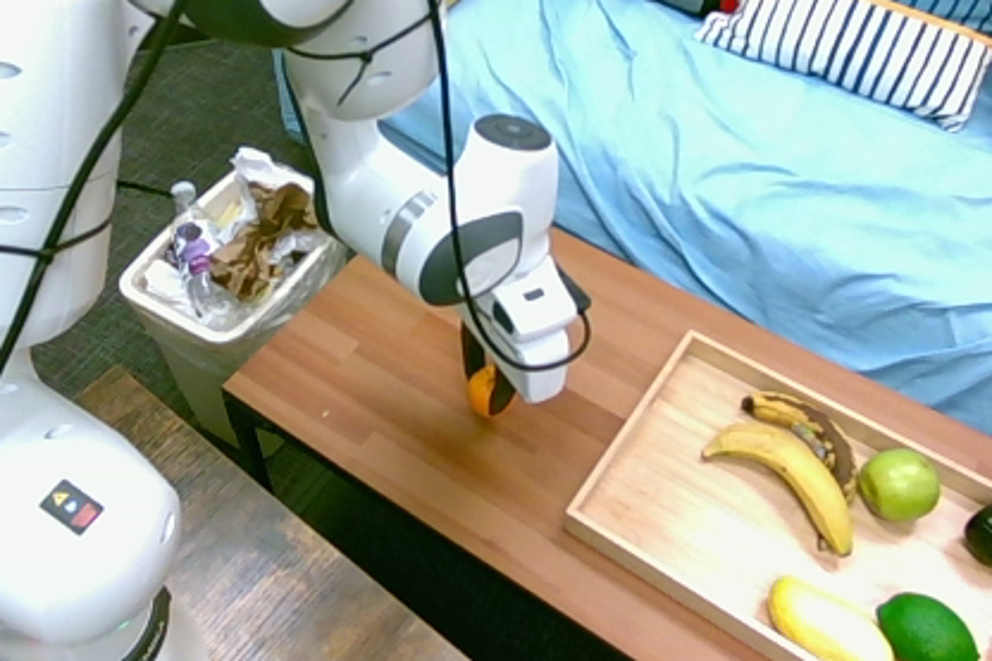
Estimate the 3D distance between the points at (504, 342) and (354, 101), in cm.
40.2
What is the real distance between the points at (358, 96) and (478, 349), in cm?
49.3
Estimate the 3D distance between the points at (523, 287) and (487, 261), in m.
0.119
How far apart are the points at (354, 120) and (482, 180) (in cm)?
19.5
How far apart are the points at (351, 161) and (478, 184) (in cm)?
10.6
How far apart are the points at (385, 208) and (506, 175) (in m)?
0.105
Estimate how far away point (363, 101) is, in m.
0.595
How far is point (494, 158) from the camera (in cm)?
79.6
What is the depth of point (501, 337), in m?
0.937
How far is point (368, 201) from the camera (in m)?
0.810
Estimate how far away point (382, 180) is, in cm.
81.4
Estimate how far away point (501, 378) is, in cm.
98.4
